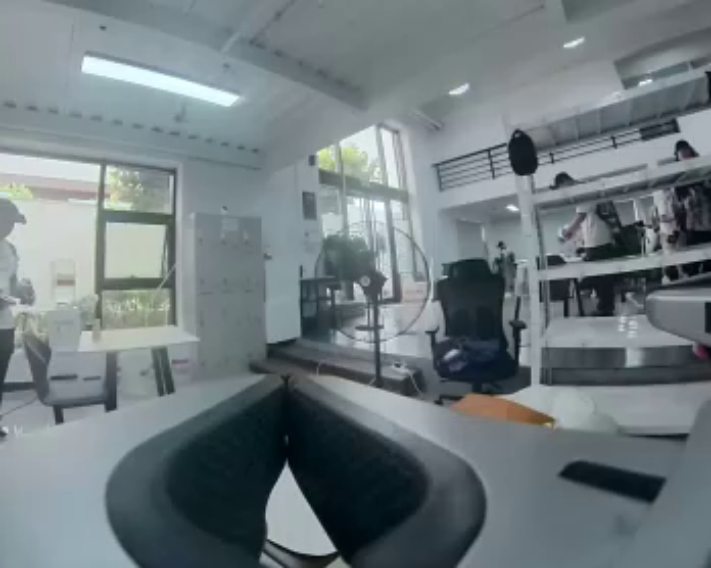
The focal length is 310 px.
The range from the camera to the spot at pixel (462, 358) is 2.25 m.
The camera is separated from the spot at pixel (29, 103) by 1.69 m.
The range from the camera to the spot at pixel (180, 105) is 2.56 m.
Measured in 3D, the distance from the spot at pixel (462, 358) to the spot at pixel (29, 103) is 4.63 m.
The scene depth at the spot at pixel (385, 95) is 2.94 m.
From where the picture was taken, the spot at pixel (186, 285) is about 3.38 m away.
The image puts the spot at pixel (227, 56) at a depth of 1.74 m.
